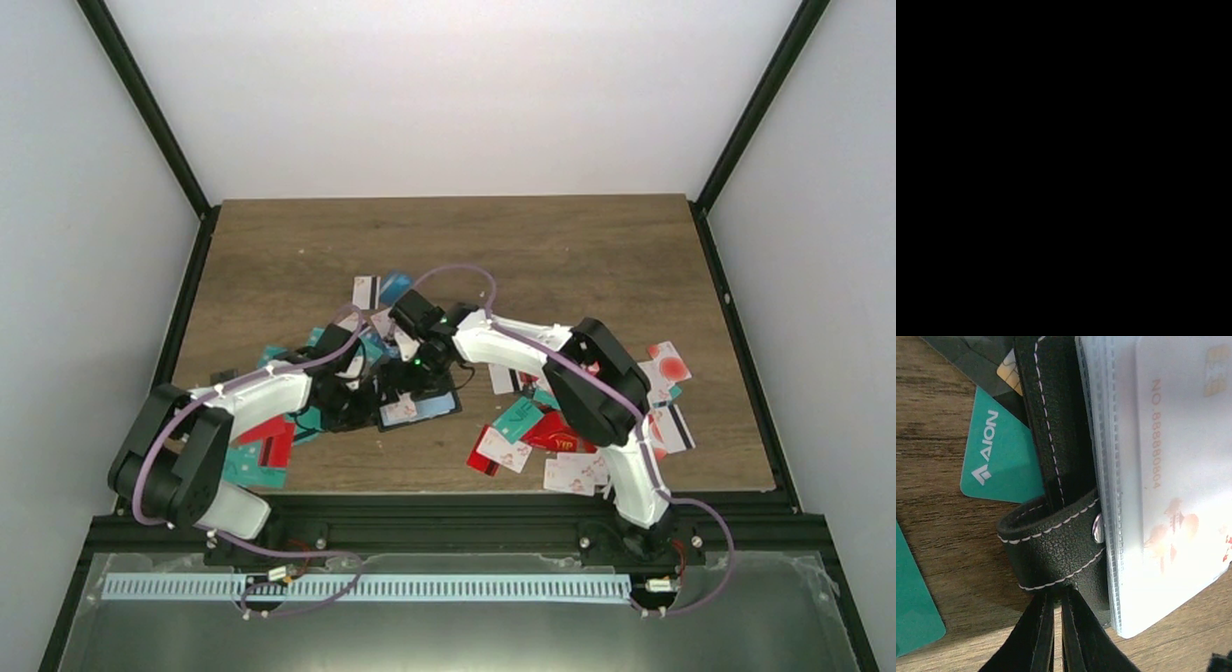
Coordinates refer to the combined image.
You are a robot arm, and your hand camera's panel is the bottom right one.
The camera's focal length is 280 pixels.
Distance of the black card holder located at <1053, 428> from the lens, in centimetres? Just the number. 6.6
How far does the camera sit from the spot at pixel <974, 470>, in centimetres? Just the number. 6.9
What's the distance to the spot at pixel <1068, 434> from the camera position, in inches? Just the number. 2.7
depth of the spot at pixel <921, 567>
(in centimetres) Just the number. 7.3
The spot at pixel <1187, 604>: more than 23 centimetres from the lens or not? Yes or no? No.
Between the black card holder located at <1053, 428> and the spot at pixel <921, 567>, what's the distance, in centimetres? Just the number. 5.1
